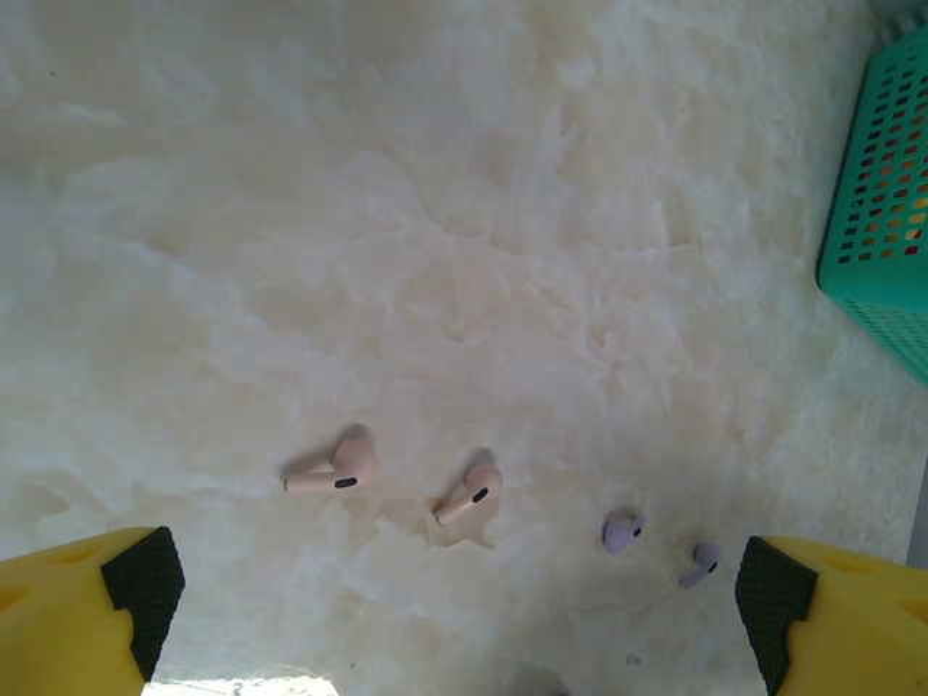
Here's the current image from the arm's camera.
(1) From the camera's view, which way should the gripper move to get away from the lilac earbud at (706, 554): right or left?
Solution: left
(2) Is the lilac earbud at (706, 554) the wrong answer to 'which is more to the right in this image, the lilac earbud at (706, 554) or the pink-beige earbud at (355, 464)?'
Solution: no
(3) If a radar at the camera scanned the scene, which of the lilac earbud at (706, 554) or the pink-beige earbud at (355, 464) would give the longer echo delay?
Solution: the lilac earbud
